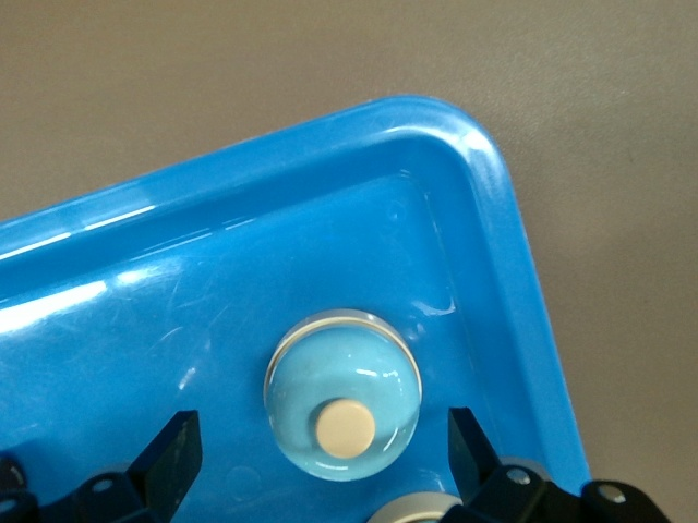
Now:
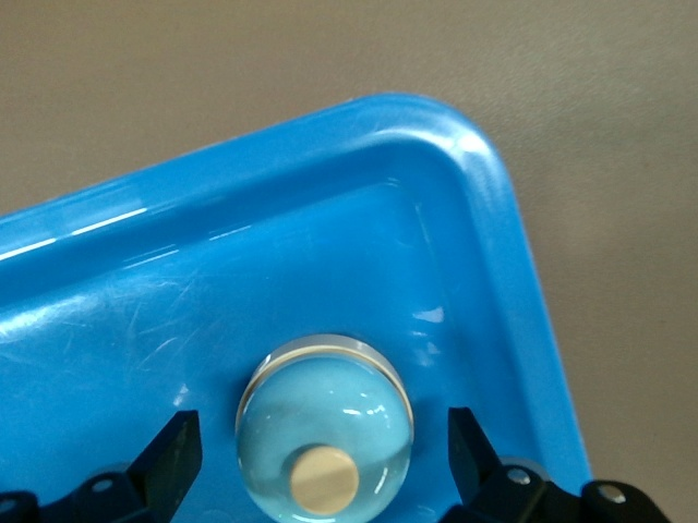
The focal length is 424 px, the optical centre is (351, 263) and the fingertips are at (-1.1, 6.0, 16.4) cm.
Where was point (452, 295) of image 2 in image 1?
[457, 277]
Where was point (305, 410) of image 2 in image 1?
[326, 371]
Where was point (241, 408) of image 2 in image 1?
[268, 372]
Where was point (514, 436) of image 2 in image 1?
[515, 422]
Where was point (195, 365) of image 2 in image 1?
[227, 336]
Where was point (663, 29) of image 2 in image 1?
[647, 39]
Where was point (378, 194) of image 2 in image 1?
[392, 184]
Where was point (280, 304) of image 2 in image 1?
[303, 282]
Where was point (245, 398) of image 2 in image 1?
[273, 363]
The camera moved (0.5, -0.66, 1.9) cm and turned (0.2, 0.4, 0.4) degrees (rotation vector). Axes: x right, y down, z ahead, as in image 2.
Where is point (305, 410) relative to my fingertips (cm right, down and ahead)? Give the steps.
In image 1: (326, 371)
Lens distortion: small
With the camera's turn undone = (326, 371) rotated by (-0.2, -0.4, -0.4) degrees = (324, 373)
Shift in y = 373 - 410 = -37 px
Pixels from centre = 373 - 263 = 110 px
Depth = (focal length * move down - pixels from centre * move ahead) / shift = (424 * (-0.66) - 110 * 1.9) / (-37) = (-279.84 - 209) / (-37) = -488.84 / (-37) = 13.2 cm
Right of the camera = (x - centre x) * depth / focal length = (305 - 351) * 13.2 / 424 = -1.4 cm
Down from the camera = (y - centre y) * depth / focal length = (410 - 263) * 13.2 / 424 = 4.6 cm
Offset = (right, down, depth) - fingertips = (-1.4, 4.6, 13.2) - (-1.1, 6.0, 16.4) = (-0.3, -1.4, -3.2) cm
Between the fingers? maybe
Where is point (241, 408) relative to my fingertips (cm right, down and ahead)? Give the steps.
In image 1: (268, 372)
Lens distortion: small
With the camera's turn undone = (268, 372) rotated by (-0.2, -0.4, -0.4) degrees = (266, 374)
Shift in y = 374 - 408 = -34 px
Pixels from centre = 374 - 263 = 111 px
Depth = (focal length * move down - pixels from centre * move ahead) / shift = (424 * (-0.66) - 111 * 1.9) / (-34) = (-279.84 - 210.9) / (-34) = -490.74 / (-34) = 14.4 cm
Right of the camera = (x - centre x) * depth / focal length = (241 - 351) * 14.4 / 424 = -3.7 cm
Down from the camera = (y - centre y) * depth / focal length = (408 - 263) * 14.4 / 424 = 4.9 cm
Offset = (right, down, depth) - fingertips = (-3.7, 4.9, 14.4) - (-1.1, 6.0, 16.4) = (-2.6, -1.1, -2.0) cm
Between the fingers? maybe
